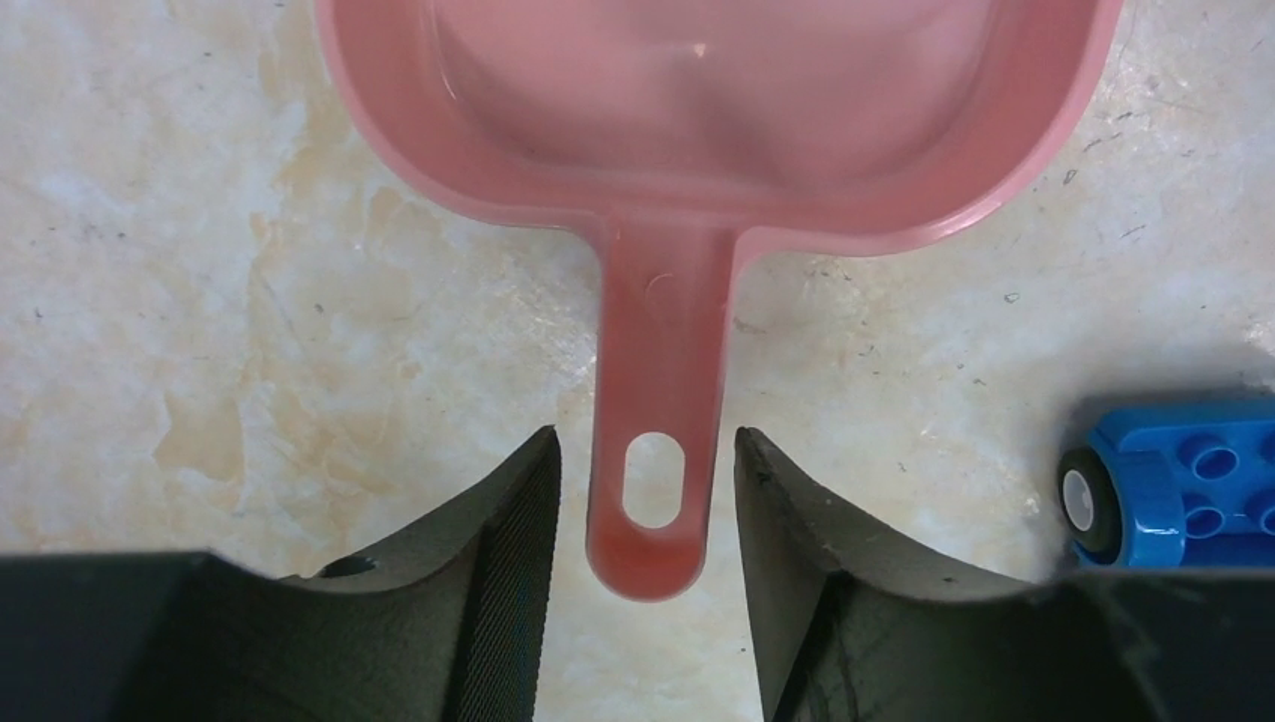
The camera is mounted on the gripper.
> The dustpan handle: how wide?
It measures about 0.025 meters.
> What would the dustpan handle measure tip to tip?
0.079 meters or so.
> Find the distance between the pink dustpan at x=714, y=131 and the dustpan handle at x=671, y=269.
0.043 meters
